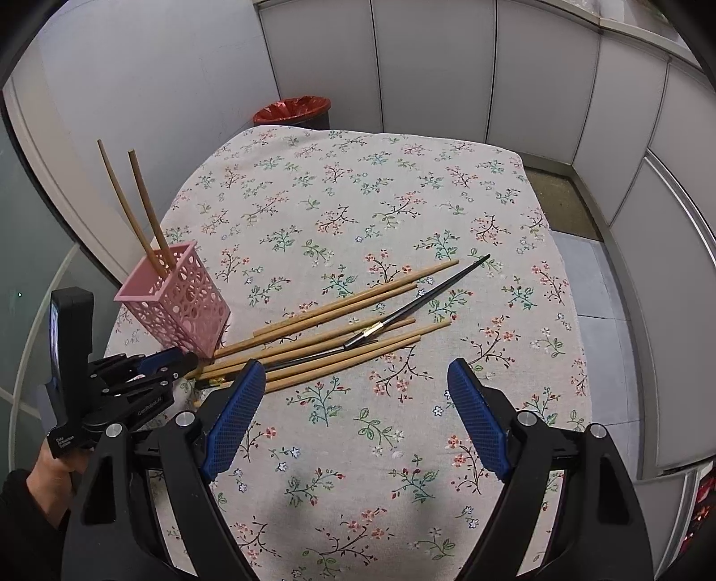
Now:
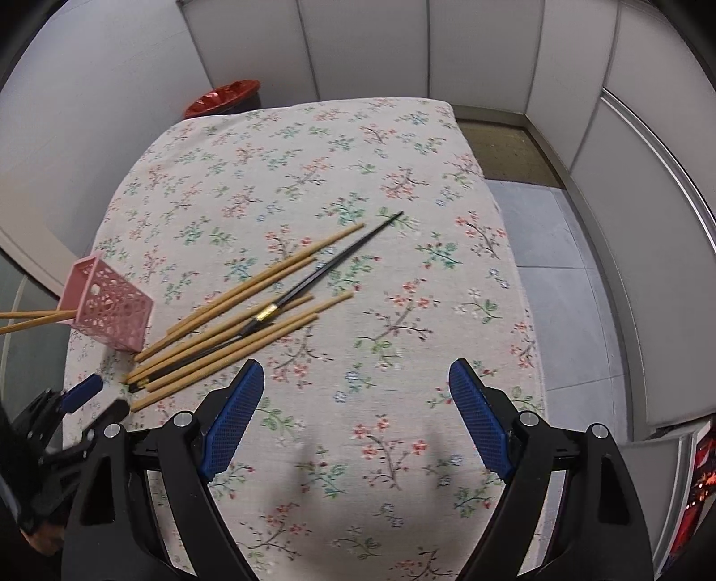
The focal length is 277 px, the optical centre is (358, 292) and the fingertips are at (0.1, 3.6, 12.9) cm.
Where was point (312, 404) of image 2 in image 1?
[411, 417]
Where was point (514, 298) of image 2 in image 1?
[574, 339]
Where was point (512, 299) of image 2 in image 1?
[572, 339]
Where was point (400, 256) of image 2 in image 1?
[488, 294]
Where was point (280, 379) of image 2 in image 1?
[382, 392]
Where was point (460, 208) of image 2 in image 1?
[535, 258]
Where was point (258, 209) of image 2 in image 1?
[355, 229]
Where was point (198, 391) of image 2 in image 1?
[288, 396]
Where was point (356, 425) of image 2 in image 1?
[450, 436]
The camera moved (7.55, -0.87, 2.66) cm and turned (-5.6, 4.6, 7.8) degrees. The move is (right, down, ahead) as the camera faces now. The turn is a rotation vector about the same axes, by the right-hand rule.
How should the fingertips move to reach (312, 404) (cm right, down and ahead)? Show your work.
In image 1: (411, 417)
Lens distortion: too large to triangulate
Depth by eye ≈ 19.9 cm
Right of the camera ≈ -3.5 cm
Down from the camera ≈ 8.7 cm
Offset = (right, down, depth) - fingertips = (-3.5, 8.7, 19.9) - (0.1, 3.6, 12.9) = (-3.6, 5.1, 7.0) cm
Between the fingers? no
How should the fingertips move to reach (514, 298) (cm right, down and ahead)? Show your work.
In image 1: (574, 339)
Lens distortion: too large to triangulate
Depth by eye ≈ 21.6 cm
Right of the camera ≈ 13.7 cm
Down from the camera ≈ 0.6 cm
Offset = (right, down, depth) - fingertips = (13.7, 0.6, 21.6) - (0.1, 3.6, 12.9) = (13.6, -3.0, 8.7) cm
Between the fingers? no
